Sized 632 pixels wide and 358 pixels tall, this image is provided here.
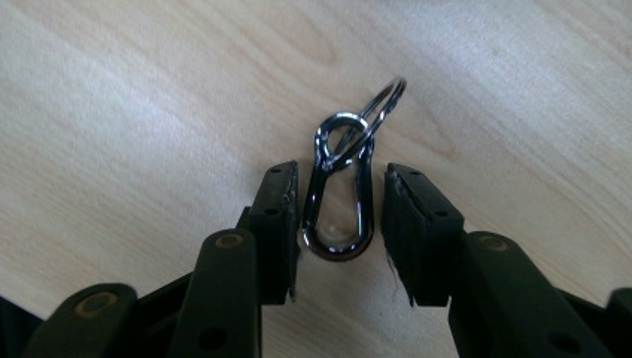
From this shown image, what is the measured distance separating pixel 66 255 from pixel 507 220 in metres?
0.15

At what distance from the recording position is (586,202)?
0.11 m

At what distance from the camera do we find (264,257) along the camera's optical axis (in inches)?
2.84

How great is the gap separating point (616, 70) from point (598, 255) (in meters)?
0.06

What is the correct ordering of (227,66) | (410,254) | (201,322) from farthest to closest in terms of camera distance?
(227,66), (410,254), (201,322)

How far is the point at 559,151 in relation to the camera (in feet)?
0.35

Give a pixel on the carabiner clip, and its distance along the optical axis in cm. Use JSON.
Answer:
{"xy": [339, 199], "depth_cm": 9.5}

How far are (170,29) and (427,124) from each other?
0.09m

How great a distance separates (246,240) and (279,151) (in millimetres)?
44

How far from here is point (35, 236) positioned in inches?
4.37

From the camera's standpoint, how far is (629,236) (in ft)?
0.37

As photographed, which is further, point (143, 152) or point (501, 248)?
point (143, 152)

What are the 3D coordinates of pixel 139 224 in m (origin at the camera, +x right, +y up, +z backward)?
(-0.060, -0.016, -0.111)

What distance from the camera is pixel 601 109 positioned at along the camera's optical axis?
4.09 inches

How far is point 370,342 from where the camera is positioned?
0.12 meters

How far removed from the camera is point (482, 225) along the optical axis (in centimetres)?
11.2

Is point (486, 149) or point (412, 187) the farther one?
point (486, 149)

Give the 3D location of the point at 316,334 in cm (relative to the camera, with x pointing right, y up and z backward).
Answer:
(0.0, -5.8, -12.1)
